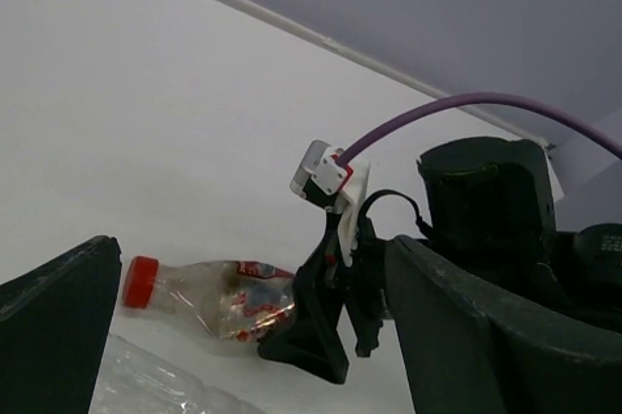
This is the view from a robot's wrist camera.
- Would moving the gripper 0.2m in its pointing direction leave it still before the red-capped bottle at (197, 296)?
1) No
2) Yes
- 1)
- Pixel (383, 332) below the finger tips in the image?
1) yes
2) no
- 1)
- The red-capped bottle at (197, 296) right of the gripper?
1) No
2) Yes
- 1)
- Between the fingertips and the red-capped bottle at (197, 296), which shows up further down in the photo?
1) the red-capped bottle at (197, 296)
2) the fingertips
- 1)
